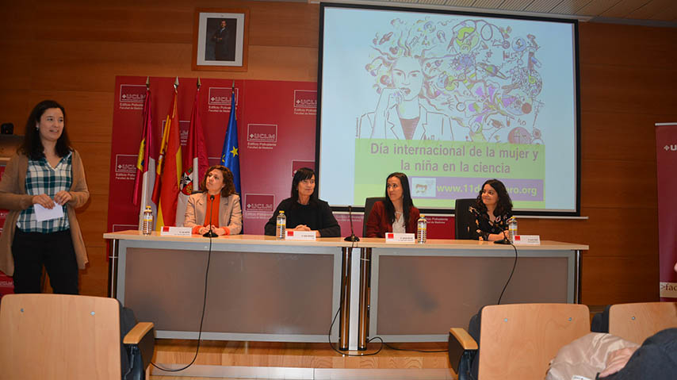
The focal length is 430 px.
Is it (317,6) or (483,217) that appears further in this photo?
(317,6)

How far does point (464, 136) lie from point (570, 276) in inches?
78.0

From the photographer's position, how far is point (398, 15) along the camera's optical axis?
4.55m

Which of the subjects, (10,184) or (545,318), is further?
(10,184)

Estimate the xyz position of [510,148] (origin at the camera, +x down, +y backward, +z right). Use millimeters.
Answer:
(-439, -4590, 1835)

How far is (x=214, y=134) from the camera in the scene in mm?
4555

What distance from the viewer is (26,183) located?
2.49m

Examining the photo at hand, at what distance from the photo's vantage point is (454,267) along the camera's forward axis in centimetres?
289

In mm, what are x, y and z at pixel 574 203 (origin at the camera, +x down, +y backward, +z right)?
(146, -4660, 2548)

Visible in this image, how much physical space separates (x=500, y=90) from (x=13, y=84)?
511 centimetres

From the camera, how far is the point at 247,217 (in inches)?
180

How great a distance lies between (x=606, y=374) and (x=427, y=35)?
4.05 metres

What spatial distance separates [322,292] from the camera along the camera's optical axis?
279 centimetres

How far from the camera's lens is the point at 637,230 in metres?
4.81

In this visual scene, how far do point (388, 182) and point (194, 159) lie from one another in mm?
2080

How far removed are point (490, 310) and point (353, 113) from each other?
3231 millimetres

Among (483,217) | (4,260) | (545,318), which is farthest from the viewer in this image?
(483,217)

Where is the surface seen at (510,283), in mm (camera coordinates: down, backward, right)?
(635, -2926, 1170)

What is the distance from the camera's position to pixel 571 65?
15.4 feet

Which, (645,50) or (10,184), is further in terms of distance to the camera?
(645,50)

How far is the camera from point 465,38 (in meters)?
4.59

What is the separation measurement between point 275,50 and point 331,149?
1.22m

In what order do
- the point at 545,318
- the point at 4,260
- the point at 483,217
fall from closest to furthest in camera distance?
1. the point at 545,318
2. the point at 4,260
3. the point at 483,217
